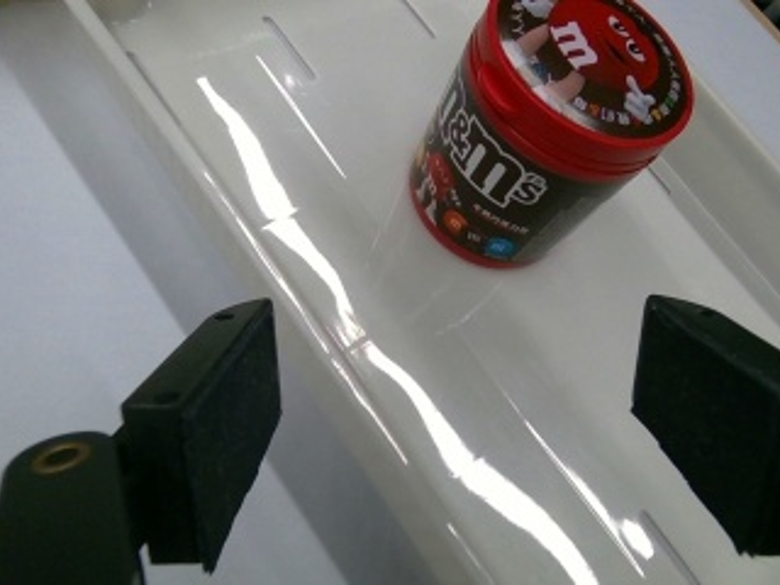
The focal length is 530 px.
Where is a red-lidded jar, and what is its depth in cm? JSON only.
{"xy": [566, 103], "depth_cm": 13.9}
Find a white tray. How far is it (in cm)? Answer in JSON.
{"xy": [466, 359], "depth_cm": 18.4}
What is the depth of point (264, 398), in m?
0.09
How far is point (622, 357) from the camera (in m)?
0.20
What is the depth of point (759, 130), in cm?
29.4
